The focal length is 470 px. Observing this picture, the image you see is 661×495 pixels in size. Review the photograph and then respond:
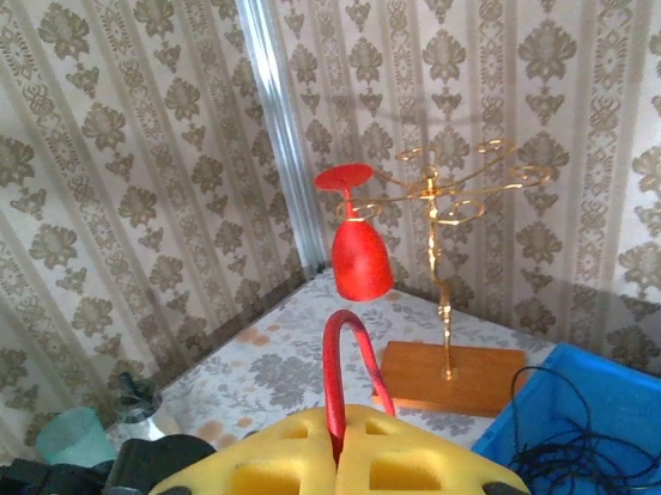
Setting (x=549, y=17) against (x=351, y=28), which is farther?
(x=351, y=28)

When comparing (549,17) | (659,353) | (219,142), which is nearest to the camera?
(549,17)

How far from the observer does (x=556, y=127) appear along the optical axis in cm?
60.2

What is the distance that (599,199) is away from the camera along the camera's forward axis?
606 millimetres

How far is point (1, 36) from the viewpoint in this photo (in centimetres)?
59.4

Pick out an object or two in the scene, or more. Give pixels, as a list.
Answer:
- red cable (332, 361)

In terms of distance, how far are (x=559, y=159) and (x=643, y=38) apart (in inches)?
6.44

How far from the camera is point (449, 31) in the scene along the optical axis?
637 mm

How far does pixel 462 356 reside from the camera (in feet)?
2.35

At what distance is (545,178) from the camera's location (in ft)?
2.09

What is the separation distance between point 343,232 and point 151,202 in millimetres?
368

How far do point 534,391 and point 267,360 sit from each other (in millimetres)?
449

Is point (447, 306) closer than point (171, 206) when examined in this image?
Yes

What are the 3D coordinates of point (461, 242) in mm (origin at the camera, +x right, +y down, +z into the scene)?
(223, -9, 796)

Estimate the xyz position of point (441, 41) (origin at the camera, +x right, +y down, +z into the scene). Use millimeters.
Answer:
(154, -288, 652)

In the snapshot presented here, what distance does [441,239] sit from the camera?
0.82 m

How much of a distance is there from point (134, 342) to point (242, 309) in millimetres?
233

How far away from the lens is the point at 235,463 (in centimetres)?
6.9
